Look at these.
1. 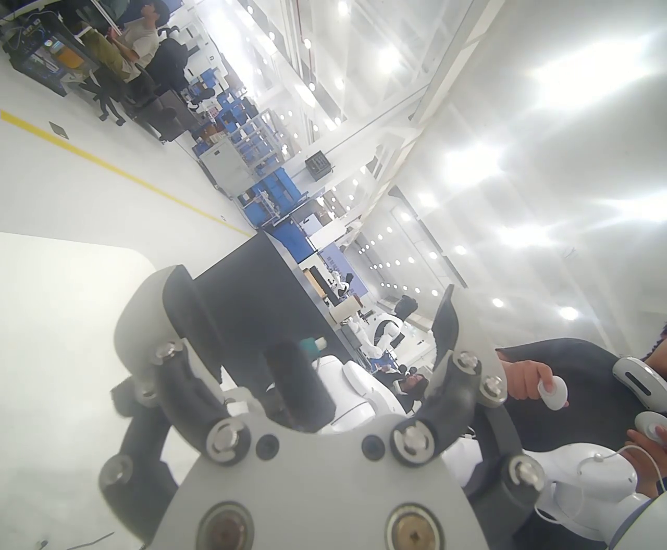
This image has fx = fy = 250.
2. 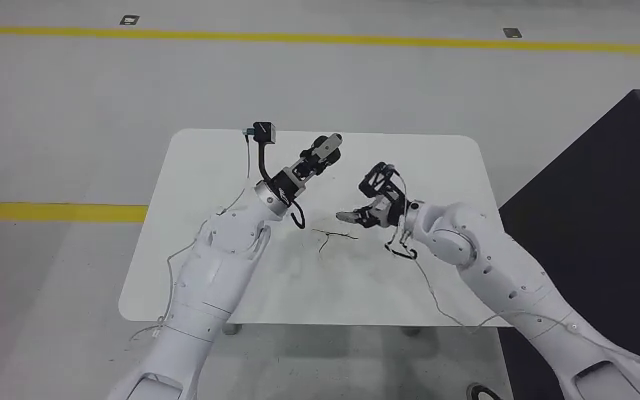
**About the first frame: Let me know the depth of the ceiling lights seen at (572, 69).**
2.49m

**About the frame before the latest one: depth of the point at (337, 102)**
5.81m

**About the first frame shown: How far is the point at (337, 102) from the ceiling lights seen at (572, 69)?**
4.51m

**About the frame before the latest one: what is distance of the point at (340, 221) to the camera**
6.79m

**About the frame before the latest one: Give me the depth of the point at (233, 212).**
5.23m

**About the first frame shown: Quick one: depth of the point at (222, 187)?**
5.17m

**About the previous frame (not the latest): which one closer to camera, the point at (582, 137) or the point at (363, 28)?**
the point at (582, 137)

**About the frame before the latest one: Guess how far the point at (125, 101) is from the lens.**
2.79m

